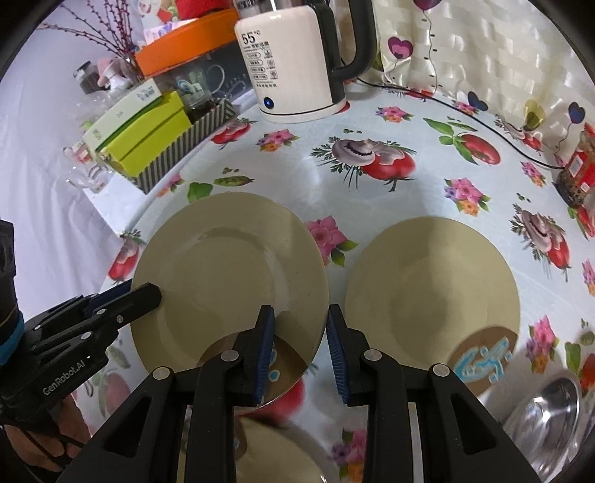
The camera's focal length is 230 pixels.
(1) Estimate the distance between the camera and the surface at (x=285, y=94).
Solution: 26.0 centimetres
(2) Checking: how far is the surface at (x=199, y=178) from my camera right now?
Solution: 27.8 centimetres
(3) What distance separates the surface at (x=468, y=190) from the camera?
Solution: 19.0 centimetres
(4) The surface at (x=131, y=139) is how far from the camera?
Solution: 26.0 centimetres
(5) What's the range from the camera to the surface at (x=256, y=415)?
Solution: 13.9 centimetres
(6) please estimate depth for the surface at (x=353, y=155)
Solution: 24.0 centimetres
